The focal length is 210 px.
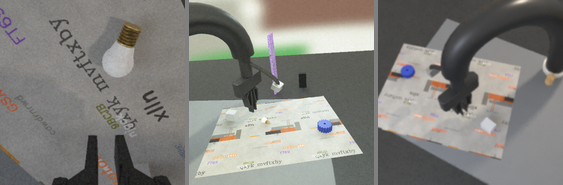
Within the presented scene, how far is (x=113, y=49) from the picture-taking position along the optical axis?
0.15 metres

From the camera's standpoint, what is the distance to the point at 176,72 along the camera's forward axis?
6.81 inches

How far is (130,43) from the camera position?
144mm

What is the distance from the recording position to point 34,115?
0.20 m

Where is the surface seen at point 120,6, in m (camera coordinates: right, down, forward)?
(0.020, -0.062, 0.146)

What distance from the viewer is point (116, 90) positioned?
0.606ft

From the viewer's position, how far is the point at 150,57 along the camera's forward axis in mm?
167

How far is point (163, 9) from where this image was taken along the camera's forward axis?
0.478 ft

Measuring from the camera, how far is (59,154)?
0.23m

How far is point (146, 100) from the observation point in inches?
7.45
